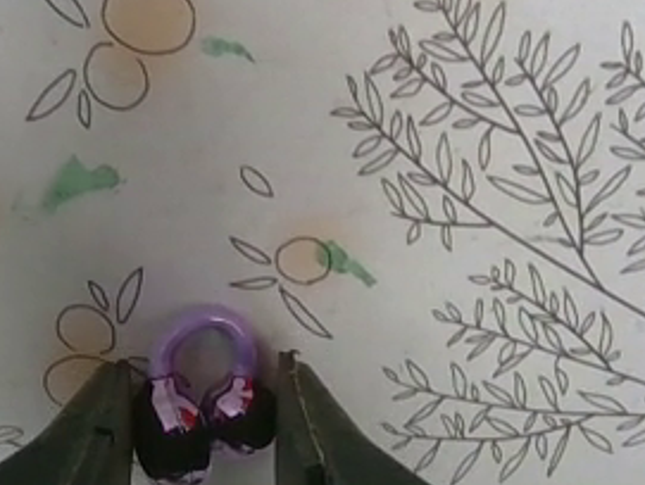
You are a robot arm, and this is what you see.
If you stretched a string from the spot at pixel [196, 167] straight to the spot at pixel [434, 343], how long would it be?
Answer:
Estimated: 4.7cm.
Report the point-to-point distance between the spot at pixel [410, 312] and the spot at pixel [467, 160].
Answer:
Looks like 2.6cm.
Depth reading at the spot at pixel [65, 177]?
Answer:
Around 13.6cm.
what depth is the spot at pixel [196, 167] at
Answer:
13.6cm, roughly.
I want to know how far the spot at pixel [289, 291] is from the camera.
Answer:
14.5cm from the camera.
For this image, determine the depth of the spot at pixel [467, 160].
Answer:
Somewhere near 13.9cm.
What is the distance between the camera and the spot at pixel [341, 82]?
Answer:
The depth is 13.3cm.
